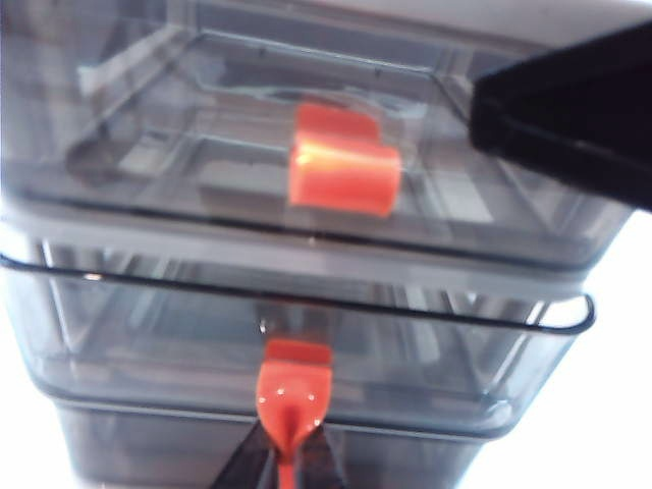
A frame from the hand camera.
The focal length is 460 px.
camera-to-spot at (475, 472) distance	17 cm
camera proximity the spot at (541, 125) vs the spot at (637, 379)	The spot at (541, 125)
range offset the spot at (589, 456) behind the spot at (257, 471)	11 cm
